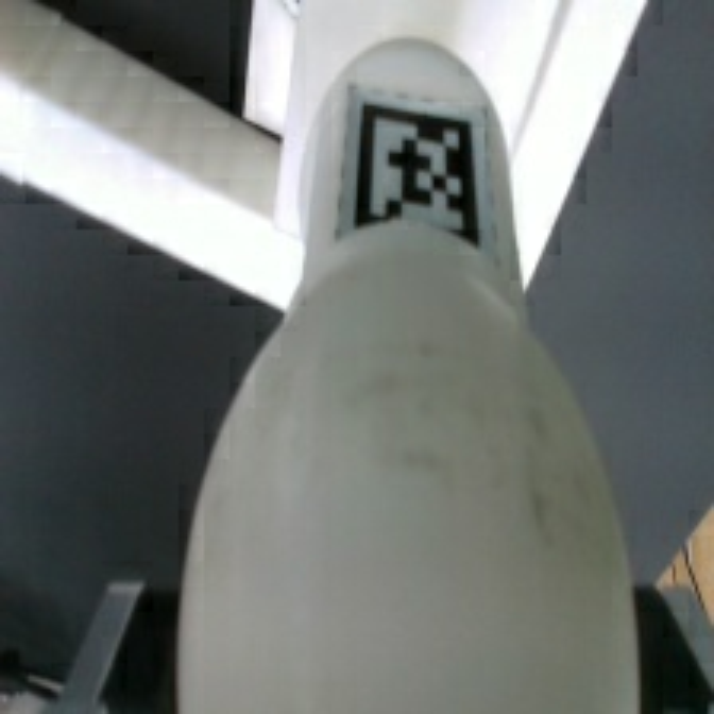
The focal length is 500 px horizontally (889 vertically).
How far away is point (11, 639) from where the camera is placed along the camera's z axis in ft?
1.07

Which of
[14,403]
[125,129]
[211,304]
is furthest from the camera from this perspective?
[14,403]

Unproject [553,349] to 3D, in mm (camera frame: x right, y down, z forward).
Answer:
(89, -1, 234)

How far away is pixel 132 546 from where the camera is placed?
289 mm

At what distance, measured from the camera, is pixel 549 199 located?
0.546 ft

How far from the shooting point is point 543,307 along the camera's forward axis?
22.5cm

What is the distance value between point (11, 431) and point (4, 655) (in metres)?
0.12

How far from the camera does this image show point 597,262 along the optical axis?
21.7 cm

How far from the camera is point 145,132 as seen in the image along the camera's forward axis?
165 millimetres

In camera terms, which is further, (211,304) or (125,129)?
(211,304)

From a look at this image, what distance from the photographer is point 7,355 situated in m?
0.23

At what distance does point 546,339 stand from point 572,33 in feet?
0.33

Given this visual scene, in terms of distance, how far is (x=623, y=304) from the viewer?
22.5 cm

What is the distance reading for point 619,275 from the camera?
219 mm

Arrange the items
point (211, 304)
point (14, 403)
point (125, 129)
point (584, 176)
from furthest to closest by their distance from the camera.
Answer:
point (14, 403) > point (211, 304) > point (584, 176) > point (125, 129)

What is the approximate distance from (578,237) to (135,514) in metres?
0.24

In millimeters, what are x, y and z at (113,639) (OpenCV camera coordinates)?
(-43, 28, 87)

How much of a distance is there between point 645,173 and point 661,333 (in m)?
0.05

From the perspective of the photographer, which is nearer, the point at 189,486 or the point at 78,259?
the point at 78,259

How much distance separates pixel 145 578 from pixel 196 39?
19.6cm

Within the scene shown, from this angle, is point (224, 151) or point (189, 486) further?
point (189, 486)

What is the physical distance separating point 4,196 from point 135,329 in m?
0.06

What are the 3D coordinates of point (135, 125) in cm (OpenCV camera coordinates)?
(-7.4, -4.1, 16.5)
